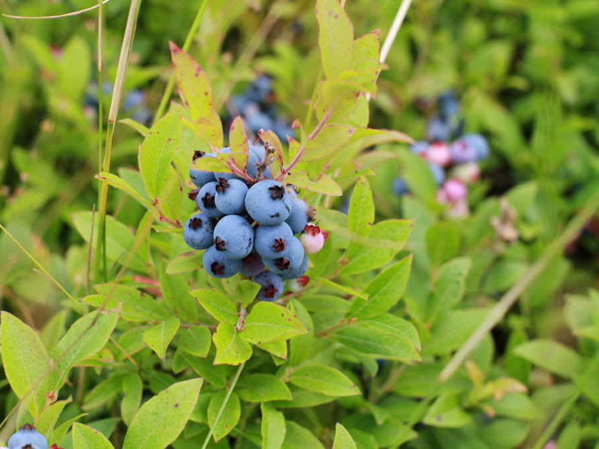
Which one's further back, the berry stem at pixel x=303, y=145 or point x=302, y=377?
point x=302, y=377

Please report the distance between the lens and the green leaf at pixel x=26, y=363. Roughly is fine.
0.15 m

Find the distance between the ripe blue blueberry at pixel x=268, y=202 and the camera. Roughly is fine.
0.13 m

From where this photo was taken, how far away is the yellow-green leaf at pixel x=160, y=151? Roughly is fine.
0.14 m

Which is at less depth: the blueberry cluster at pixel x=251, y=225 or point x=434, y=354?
the blueberry cluster at pixel x=251, y=225

